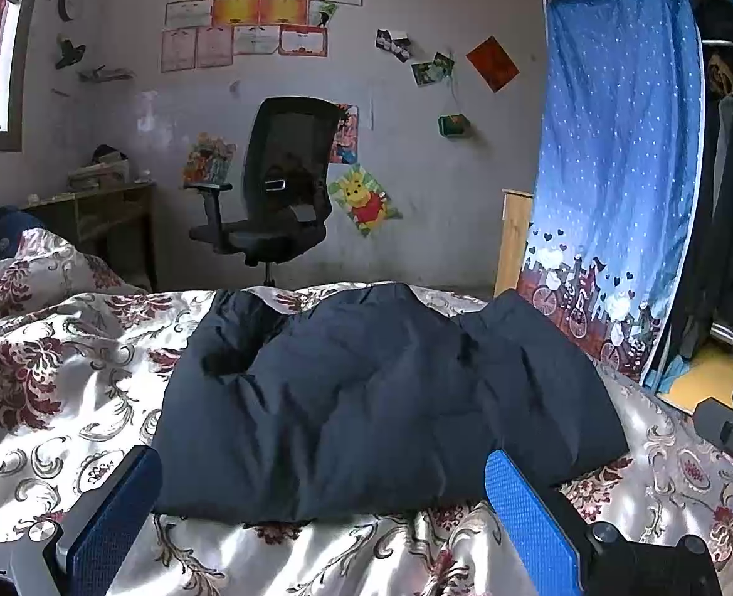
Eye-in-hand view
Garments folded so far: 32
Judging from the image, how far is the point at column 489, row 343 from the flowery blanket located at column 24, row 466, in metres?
0.546
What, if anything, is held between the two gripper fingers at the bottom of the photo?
Nothing is gripped
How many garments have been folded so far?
So far, 32 garments have been folded.
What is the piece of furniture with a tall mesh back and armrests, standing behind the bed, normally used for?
It is normally used for sitting on, such as when working at a desk.
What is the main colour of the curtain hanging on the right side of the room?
Blue
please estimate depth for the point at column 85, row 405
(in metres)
0.365
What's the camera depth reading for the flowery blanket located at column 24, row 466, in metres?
0.240
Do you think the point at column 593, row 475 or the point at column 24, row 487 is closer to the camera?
point at column 24, row 487
